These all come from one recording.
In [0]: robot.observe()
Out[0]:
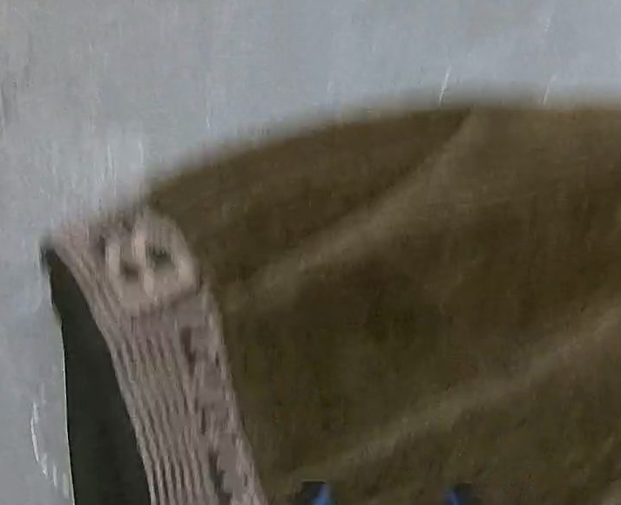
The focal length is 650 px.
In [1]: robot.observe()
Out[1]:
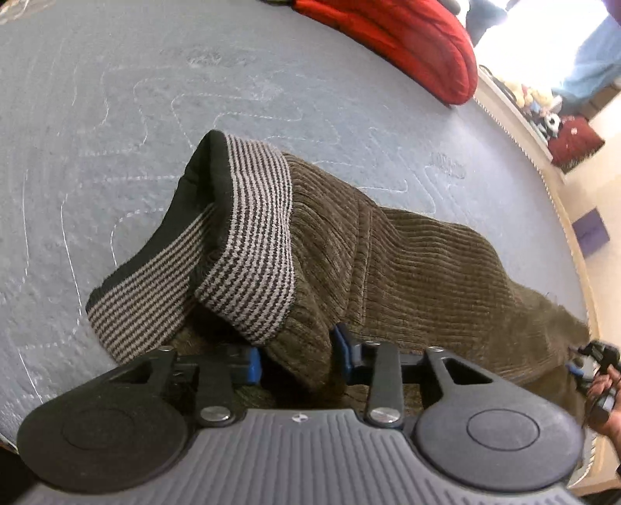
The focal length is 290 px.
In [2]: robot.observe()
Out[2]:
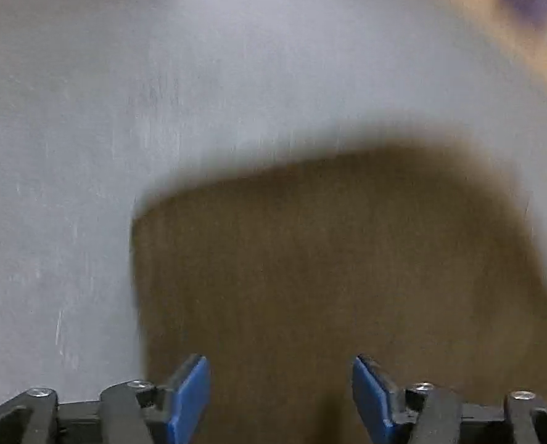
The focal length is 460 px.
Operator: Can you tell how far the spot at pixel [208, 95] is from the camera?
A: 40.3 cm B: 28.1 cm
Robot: A
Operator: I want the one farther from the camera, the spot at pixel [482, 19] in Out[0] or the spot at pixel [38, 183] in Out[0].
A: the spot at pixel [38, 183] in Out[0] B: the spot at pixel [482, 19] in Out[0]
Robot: B
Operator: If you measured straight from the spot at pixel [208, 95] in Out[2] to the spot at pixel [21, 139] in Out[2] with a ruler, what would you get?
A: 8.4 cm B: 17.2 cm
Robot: B
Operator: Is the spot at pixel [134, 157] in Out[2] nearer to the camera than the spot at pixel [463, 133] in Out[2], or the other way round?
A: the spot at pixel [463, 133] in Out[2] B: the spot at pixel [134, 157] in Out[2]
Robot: B
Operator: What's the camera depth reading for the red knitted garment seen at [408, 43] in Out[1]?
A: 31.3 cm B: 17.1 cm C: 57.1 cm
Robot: C
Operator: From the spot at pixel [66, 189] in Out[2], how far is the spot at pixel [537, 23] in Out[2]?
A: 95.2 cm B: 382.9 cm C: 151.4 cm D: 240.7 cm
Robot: C
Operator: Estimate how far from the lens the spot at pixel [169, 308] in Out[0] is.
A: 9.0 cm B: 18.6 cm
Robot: B
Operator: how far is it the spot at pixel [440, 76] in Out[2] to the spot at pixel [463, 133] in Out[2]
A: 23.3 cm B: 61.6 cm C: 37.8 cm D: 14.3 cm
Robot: D
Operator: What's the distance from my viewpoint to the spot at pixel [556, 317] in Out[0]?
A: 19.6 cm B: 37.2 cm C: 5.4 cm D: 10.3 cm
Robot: A
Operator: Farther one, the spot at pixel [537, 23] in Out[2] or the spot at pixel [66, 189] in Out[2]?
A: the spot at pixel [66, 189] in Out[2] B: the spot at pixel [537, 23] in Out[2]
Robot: B
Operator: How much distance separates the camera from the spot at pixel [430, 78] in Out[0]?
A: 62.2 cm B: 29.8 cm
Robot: B
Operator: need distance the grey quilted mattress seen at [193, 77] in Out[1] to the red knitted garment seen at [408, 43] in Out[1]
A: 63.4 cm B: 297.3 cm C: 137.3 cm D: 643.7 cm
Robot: A
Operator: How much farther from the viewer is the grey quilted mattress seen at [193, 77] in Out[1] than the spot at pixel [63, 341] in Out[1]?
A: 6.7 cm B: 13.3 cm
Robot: B
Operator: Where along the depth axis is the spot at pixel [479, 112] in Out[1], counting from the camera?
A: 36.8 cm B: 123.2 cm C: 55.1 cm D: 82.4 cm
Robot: D
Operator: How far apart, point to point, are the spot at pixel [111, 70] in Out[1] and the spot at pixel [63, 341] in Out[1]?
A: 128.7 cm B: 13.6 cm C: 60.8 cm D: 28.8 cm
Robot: D
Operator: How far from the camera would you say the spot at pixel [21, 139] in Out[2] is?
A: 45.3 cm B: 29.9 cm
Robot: B
